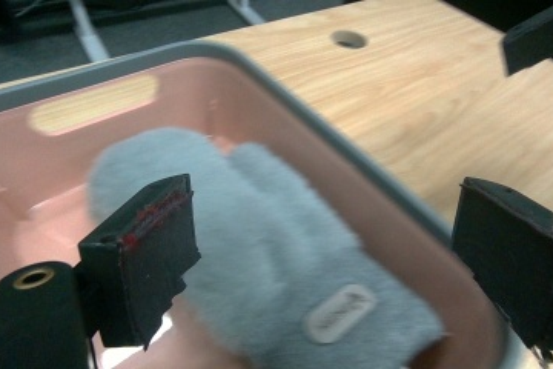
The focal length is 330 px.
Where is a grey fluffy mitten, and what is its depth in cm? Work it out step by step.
Location: (275, 237)
Endpoints: (198, 318), (320, 197)
Apparent size = sqrt((320 - 198)^2 + (318 - 197)^2) = 172 px
Real size ≈ 9.6 cm
Depth = focal length * real size / apparent size = 330 * 9.6 / 172 = 18.4 cm
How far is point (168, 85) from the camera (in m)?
0.249
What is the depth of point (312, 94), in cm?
36.8
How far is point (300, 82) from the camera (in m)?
0.379
